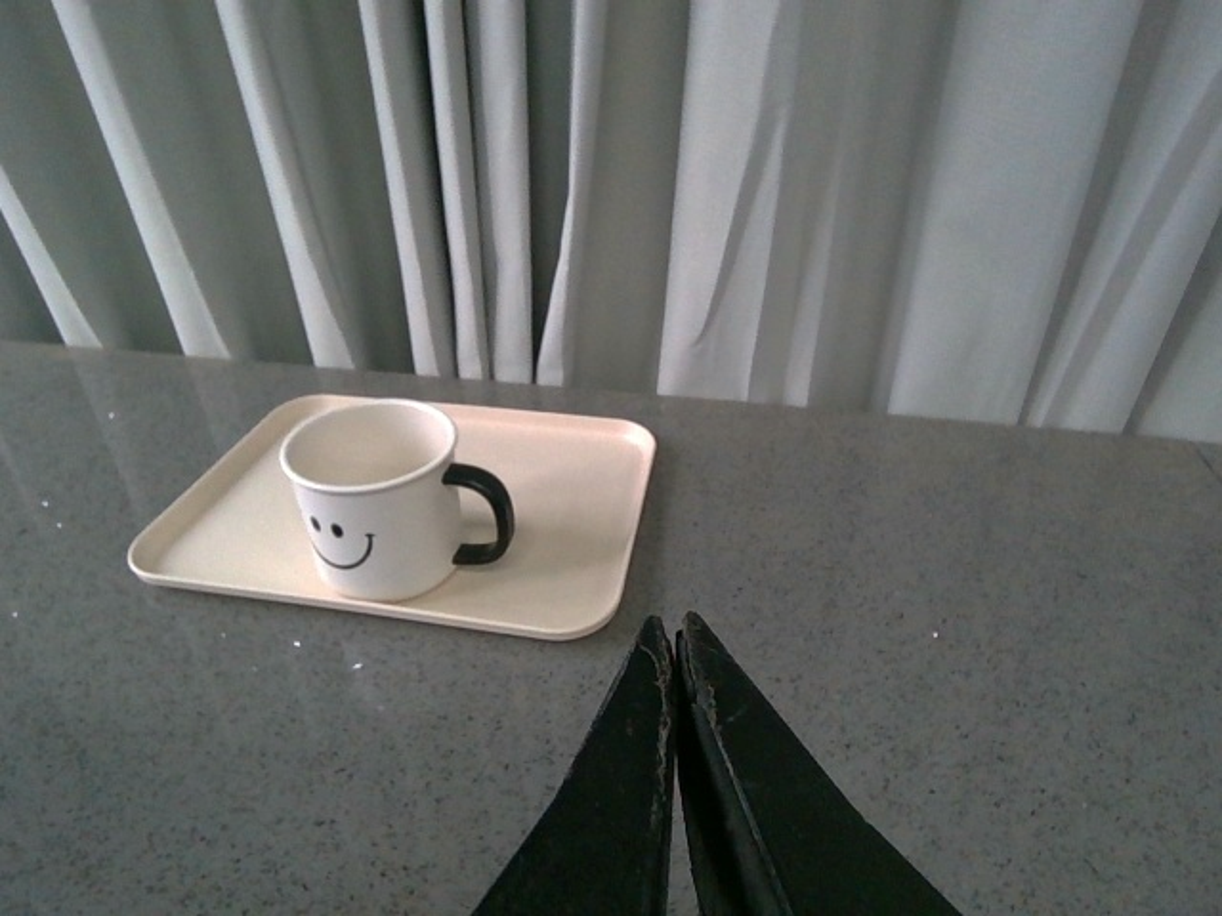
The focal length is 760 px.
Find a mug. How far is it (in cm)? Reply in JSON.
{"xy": [371, 466], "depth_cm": 47.5}
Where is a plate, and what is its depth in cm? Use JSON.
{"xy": [575, 472], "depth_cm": 55.4}
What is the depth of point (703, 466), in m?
0.564
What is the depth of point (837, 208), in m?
0.532
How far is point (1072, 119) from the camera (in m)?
0.456
